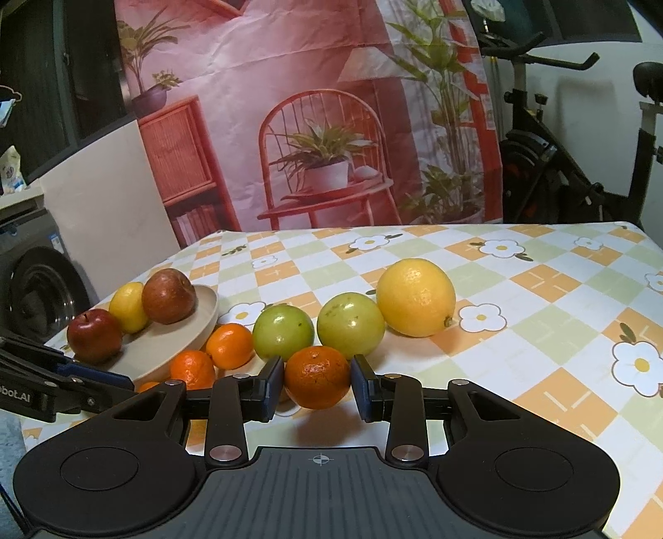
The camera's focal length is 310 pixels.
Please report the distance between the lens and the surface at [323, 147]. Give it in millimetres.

Close to 891 mm.

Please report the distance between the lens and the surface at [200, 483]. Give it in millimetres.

Close to 46 mm.

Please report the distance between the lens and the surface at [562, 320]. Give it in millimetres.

Close to 181 mm.

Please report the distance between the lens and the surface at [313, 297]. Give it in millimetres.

Close to 319 mm.

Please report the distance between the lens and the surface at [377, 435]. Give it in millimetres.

Close to 156 mm.

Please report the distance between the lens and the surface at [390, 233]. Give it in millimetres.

Close to 438 mm.

